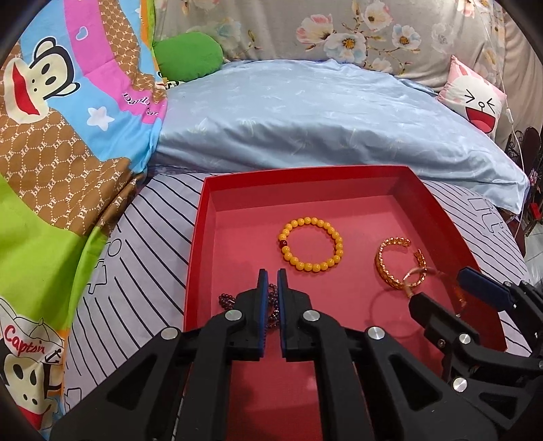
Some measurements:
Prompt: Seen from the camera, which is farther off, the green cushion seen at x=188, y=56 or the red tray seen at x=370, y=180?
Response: the green cushion

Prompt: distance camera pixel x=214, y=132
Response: about 12.6 inches

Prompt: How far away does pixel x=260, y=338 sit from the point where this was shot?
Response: about 2.7 inches

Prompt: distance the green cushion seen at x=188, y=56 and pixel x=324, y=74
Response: about 22.2 inches

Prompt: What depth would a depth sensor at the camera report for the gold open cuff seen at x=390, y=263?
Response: about 7.1 inches

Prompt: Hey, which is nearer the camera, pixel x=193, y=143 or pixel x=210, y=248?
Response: pixel x=210, y=248

